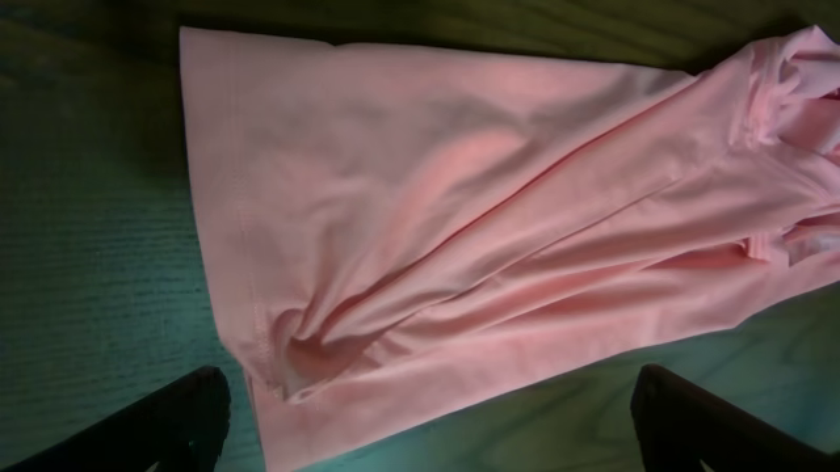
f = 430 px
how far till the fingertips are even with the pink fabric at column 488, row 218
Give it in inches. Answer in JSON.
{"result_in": 5}

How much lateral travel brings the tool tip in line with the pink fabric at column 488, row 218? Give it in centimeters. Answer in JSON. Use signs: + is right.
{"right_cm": 3}

